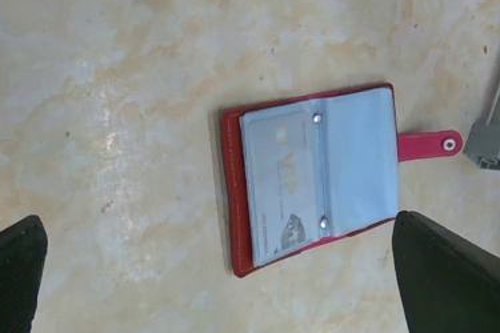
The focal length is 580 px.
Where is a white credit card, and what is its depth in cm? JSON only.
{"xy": [278, 128], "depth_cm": 36.0}
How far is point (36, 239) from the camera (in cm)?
14.1
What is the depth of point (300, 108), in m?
0.371
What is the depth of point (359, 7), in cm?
40.7
